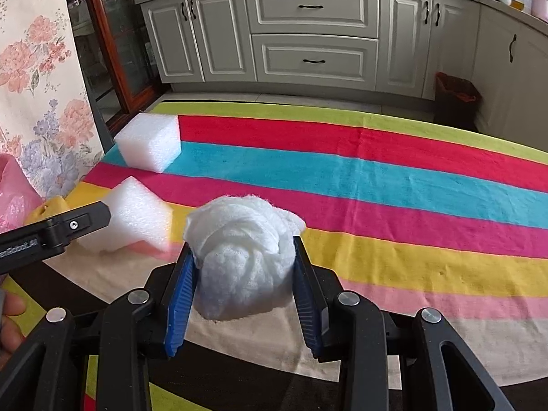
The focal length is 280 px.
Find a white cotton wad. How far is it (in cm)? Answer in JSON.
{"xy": [240, 258], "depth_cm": 10.0}
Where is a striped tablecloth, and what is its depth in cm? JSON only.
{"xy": [422, 239], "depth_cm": 21.4}
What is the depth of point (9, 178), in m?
0.27
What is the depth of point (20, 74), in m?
0.42
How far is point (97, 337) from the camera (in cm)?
6.1
